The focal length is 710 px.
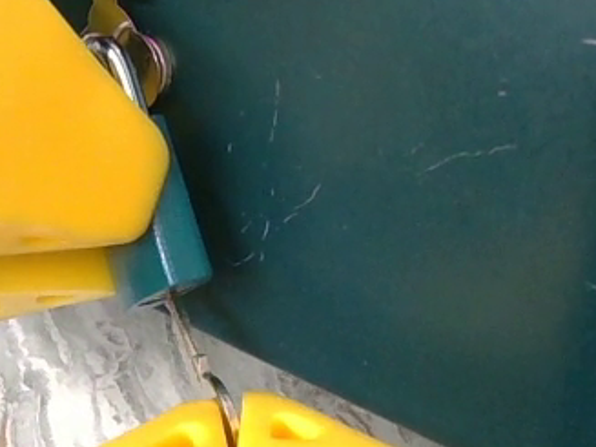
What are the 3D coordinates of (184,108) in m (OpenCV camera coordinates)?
(-0.018, -0.018, 0.111)

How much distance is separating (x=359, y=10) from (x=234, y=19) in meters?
0.020

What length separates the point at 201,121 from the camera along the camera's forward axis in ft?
0.361

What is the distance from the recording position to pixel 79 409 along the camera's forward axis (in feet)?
0.663

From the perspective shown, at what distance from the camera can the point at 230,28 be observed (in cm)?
10.0

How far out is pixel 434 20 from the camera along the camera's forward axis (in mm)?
84

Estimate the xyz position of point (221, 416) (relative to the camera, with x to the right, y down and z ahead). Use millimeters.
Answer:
(-9, 23, 87)

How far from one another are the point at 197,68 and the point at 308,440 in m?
0.056

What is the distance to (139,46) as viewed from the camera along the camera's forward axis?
0.107 m

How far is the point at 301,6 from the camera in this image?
0.093m

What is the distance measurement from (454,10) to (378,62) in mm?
12

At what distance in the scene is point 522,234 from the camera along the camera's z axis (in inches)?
3.11

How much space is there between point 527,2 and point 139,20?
0.193 feet

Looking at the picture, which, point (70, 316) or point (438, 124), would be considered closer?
point (438, 124)

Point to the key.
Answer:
[199, 358]

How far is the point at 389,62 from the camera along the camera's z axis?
90 mm
